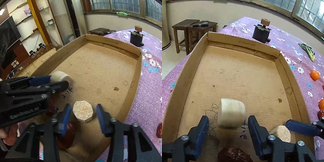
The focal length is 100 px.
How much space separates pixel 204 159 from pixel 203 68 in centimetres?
15.7

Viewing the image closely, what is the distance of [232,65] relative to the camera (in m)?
0.21

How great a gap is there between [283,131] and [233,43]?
8.72 inches

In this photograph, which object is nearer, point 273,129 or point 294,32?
point 273,129

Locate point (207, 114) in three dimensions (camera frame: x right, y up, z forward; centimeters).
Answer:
(-4.9, -4.6, 12.9)

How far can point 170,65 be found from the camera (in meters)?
1.16

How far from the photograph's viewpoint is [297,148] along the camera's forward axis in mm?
61

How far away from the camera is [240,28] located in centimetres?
40.6

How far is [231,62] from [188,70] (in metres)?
0.10

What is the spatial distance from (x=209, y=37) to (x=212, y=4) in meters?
1.35

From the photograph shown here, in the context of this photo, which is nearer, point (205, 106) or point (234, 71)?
point (205, 106)

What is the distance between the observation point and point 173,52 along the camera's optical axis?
4.452 ft

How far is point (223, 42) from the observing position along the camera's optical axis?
0.24 m

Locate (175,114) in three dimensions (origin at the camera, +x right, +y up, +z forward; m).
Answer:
(-0.081, -0.039, 0.100)

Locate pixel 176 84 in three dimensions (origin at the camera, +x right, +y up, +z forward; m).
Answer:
(-0.080, -0.003, 0.107)

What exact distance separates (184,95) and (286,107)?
0.18 meters

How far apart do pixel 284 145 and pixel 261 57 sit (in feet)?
0.80

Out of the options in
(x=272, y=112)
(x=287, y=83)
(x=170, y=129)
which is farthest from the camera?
(x=287, y=83)

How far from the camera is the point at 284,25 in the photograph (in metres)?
1.14

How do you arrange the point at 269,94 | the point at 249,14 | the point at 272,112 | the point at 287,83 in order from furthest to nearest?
the point at 249,14, the point at 287,83, the point at 269,94, the point at 272,112

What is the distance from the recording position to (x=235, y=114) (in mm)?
110

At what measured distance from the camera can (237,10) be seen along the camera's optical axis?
1134 millimetres
